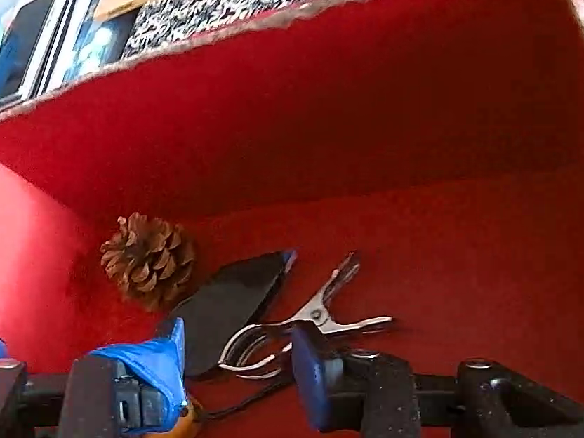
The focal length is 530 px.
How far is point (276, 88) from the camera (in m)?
0.20
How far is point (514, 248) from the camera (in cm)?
20.6
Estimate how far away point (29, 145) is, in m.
0.26
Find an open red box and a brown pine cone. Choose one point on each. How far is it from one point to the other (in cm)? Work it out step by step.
Open red box: pixel (312, 6), depth: about 16.2 cm
Brown pine cone: pixel (149, 262), depth: about 26.7 cm
Offset in the image plane: about 11.8 cm
Depth offset = 26.7 - 16.2 = 10.5 cm
Distance = sqrt(offset in the image plane^2 + depth offset^2) = sqrt(11.8^2 + 10.5^2) = 15.8 cm
